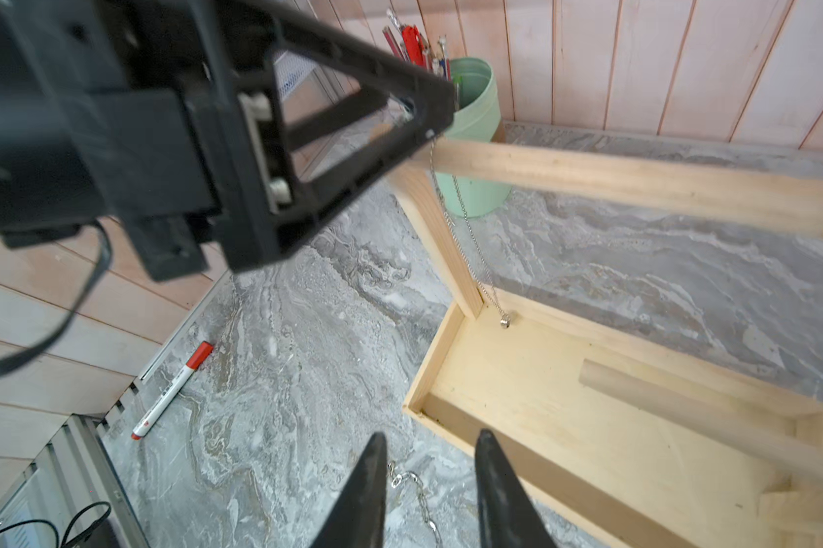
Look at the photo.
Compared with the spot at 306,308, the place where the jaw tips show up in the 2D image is lower.
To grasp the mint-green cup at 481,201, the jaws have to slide right.
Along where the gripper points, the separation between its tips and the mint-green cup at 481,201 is 378 millimetres.
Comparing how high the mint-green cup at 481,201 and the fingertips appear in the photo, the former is higher.
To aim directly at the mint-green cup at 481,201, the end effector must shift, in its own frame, down.
